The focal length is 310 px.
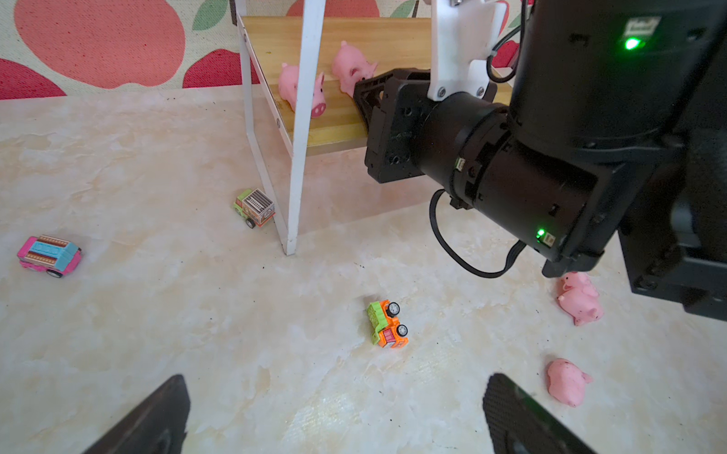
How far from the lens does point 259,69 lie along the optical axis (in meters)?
0.28

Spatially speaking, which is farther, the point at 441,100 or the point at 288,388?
the point at 288,388

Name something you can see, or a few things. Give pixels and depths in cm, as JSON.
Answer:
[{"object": "pink truck", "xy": [49, 256], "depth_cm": 26.4}, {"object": "green-brown truck", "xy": [255, 207], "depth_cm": 34.6}, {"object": "orange-green truck", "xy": [388, 324], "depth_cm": 33.2}]

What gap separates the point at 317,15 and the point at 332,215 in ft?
0.89

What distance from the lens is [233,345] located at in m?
0.30

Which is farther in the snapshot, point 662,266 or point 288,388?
point 288,388

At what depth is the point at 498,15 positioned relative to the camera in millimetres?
176

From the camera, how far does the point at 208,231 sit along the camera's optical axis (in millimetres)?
355

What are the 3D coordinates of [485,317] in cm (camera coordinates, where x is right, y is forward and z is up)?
(14.8, 39.9, -10.4)

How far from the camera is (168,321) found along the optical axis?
0.970 feet

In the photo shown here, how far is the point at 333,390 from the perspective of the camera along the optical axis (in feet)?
1.01

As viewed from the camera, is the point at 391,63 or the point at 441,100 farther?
the point at 391,63

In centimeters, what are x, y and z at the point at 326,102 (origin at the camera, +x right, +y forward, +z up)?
(-3.6, 27.9, 10.9)

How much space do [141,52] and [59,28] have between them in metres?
0.09

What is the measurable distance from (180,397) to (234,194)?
335 mm

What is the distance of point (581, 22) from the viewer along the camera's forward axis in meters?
0.10

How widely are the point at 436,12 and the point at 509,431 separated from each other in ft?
0.64

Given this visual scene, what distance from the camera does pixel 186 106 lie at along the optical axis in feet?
1.46
